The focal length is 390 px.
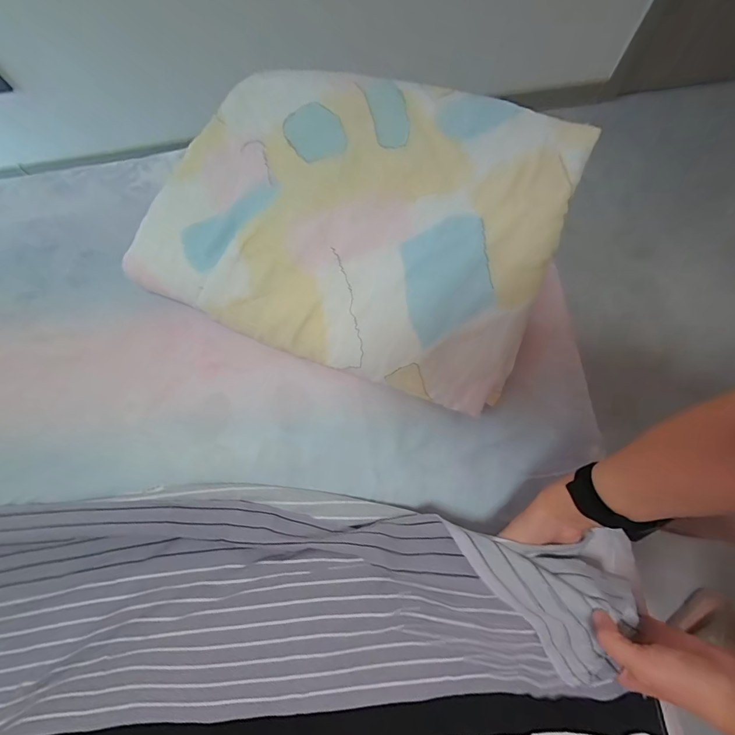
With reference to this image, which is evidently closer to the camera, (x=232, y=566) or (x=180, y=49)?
(x=232, y=566)

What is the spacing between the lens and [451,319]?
0.506 m

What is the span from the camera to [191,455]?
577mm

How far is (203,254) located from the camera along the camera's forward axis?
54.3cm

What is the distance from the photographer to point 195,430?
592mm

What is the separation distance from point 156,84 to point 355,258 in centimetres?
87.8

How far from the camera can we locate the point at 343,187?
1.825 ft

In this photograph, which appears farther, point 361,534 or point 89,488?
point 89,488

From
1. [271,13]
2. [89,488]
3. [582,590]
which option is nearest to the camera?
[582,590]

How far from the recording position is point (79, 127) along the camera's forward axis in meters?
1.154

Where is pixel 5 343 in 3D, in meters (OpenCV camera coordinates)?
(-0.586, -0.038, 0.624)

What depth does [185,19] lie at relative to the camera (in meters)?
0.763

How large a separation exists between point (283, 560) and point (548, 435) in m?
0.410

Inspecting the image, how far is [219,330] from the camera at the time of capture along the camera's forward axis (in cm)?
61.3

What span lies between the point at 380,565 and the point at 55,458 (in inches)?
19.89

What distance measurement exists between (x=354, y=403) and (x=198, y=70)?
88.9cm

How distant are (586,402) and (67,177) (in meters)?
1.001

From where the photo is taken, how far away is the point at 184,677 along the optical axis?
50.7 centimetres

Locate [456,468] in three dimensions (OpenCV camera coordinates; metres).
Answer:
(0.130, 0.147, 0.559)

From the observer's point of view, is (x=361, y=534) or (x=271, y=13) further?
(x=271, y=13)

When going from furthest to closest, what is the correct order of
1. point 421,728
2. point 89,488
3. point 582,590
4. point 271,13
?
point 271,13, point 89,488, point 421,728, point 582,590

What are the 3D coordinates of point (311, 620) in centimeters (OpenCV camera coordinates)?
(-7.5, 33.8, 51.5)

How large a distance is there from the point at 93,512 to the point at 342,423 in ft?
1.223
